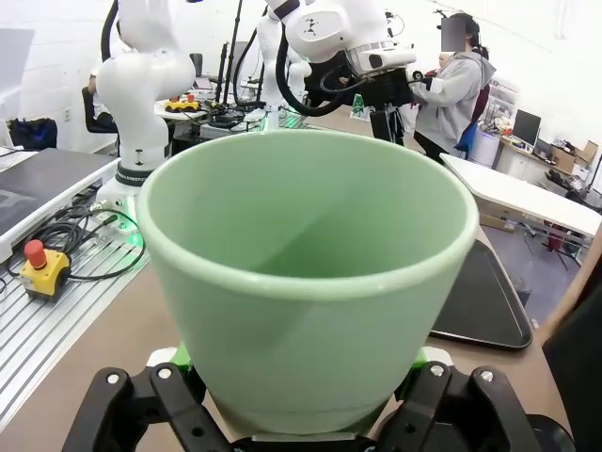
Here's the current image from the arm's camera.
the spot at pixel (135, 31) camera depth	55.8 centimetres.
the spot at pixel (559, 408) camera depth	31.3 centimetres.
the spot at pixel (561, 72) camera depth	317.6 centimetres.
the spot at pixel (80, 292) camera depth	53.7 centimetres.
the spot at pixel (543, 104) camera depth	347.5 centimetres.
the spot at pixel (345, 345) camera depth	6.1 centimetres.
